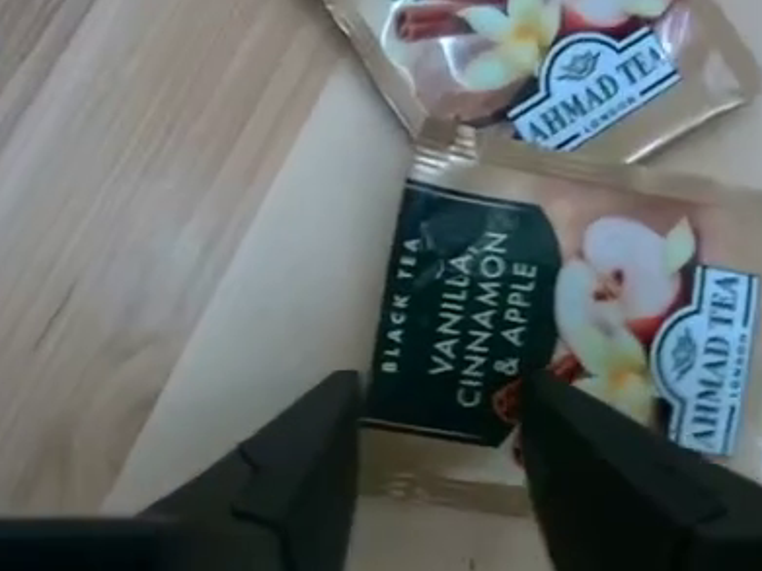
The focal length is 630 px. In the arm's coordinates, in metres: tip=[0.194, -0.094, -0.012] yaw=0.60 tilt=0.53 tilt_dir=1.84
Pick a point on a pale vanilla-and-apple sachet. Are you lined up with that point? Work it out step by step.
Pale vanilla-and-apple sachet: at (577, 314)
Spot straight below the gripper: (445, 399)
Error right in the picture ≈ 0.020 m
Error up in the picture ≈ 0.014 m
Picture right, in the arm's axes = (cos(yaw), sin(yaw)) = (cos(0.60), sin(0.60)) = (0.825, 0.565)
Picture up, in the arm's axes = (-sin(yaw), cos(yaw)) = (-0.565, 0.825)
Move = error right × picture right + error up × picture up = 0.020 × (0.825, 0.565) + 0.014 × (-0.565, 0.825) = (0.009, 0.023) m
New position = tip + move = (0.194, -0.094) + (0.009, 0.023) = (0.203, -0.071) m
Length of the move = √(0.009² + 0.023²) = 0.025 m
Lined up (within 0.02 m)? 0.025 ≥ 0.02, so no
